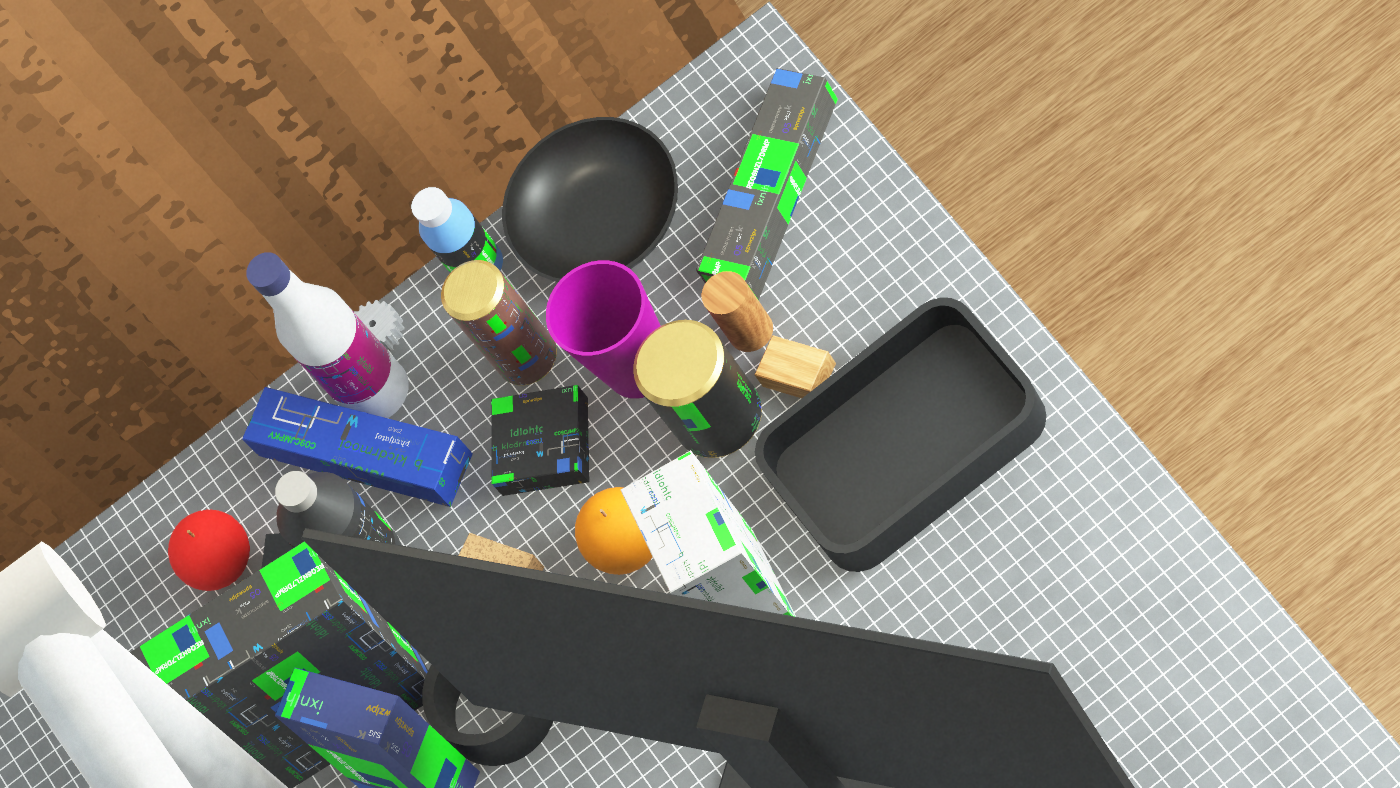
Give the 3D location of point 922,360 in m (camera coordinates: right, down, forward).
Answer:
(0.176, -0.027, 3.197)

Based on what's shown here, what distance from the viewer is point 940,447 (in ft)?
10.370

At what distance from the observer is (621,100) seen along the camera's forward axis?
3.852m

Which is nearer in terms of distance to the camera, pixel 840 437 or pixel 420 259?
pixel 840 437

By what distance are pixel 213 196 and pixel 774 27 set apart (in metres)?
0.569

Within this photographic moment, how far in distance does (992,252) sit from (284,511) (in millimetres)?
1127

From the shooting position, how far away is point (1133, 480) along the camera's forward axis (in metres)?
3.102

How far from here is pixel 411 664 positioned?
3.159 meters

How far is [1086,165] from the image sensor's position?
409.5 cm

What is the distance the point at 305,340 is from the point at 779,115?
42.9 cm

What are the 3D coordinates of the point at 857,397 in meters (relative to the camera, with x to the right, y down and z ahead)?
(0.125, 0.003, 3.201)

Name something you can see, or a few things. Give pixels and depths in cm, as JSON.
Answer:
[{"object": "tray", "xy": [900, 434], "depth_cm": 317.6}]

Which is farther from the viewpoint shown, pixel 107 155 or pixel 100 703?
pixel 107 155

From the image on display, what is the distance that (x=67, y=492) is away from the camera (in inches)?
150.04

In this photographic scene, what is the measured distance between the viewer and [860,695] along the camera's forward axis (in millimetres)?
2720

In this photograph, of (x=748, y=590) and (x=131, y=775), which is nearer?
(x=131, y=775)

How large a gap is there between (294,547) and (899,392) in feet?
1.619

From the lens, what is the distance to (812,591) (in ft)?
10.324
